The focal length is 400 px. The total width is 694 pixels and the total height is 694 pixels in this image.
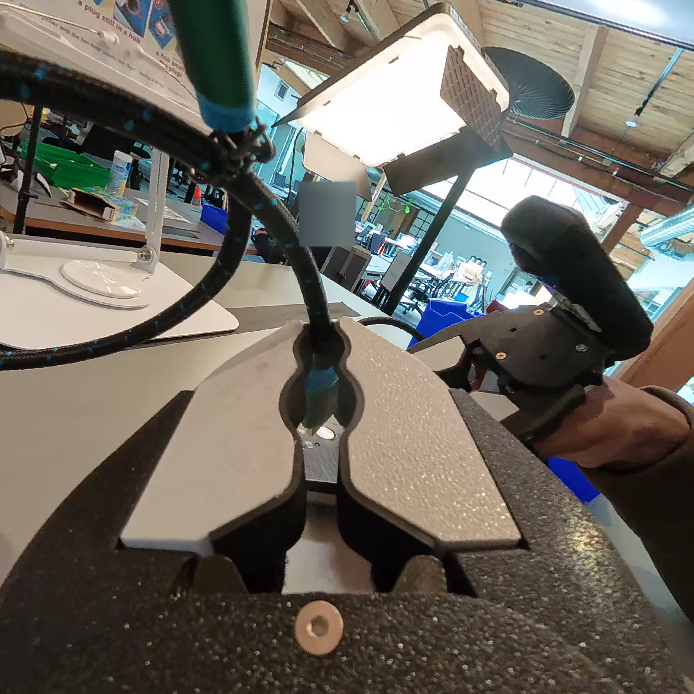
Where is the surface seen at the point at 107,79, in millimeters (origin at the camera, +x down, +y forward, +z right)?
(-187, 274, -169)

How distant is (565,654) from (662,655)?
1.5cm

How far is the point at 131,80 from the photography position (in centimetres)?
29.1

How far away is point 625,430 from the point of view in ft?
0.849

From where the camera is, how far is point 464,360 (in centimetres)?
27.3

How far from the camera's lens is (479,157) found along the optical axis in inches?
27.59

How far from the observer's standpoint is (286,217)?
0.092m

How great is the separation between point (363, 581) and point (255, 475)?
0.170m

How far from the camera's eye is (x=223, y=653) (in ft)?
0.150

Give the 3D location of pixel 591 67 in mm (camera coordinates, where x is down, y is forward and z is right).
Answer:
(-2529, 3873, 2184)

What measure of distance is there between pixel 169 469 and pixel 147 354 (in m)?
0.247

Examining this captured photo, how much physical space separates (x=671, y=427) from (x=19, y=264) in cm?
47.0

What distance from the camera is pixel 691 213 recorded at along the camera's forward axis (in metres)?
4.236

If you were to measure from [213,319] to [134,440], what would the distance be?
330 millimetres

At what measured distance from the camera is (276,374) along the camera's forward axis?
99mm

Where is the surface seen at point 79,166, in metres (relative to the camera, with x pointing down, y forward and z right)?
(-0.826, 1.781, -1.242)

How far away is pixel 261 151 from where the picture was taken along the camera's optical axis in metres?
0.079
